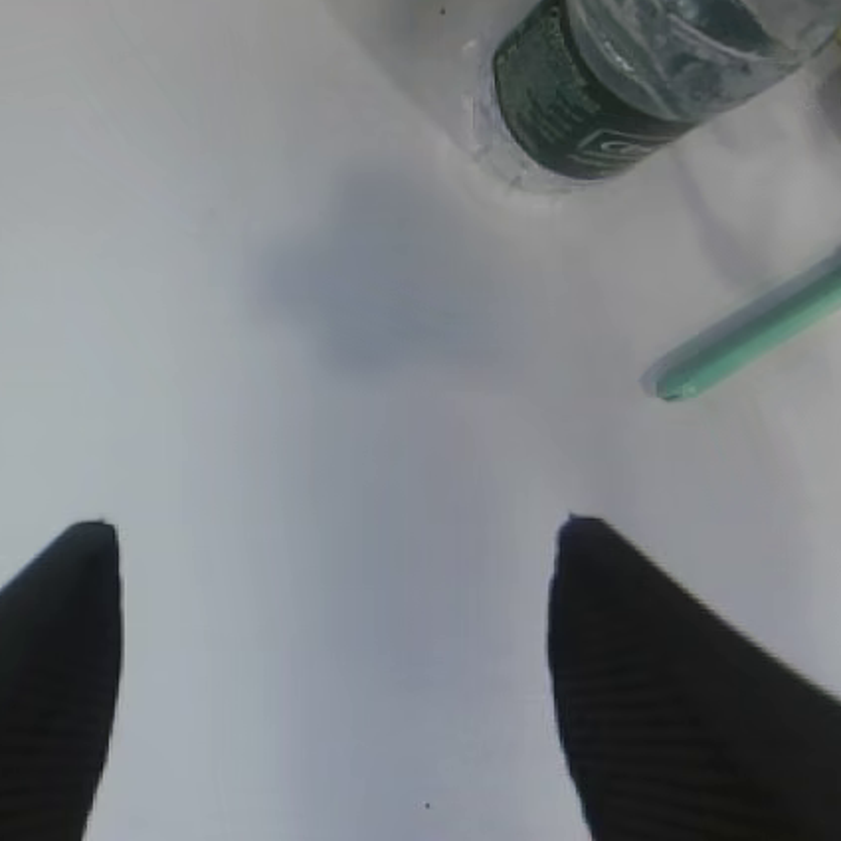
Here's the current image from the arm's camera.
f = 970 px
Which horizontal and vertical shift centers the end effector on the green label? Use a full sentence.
To line the gripper up with the green label, it should move 6.5 centimetres to the right and 3.2 centimetres up.
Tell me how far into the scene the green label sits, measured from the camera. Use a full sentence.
Seen from the camera, the green label lies at a depth of 27.6 centimetres.
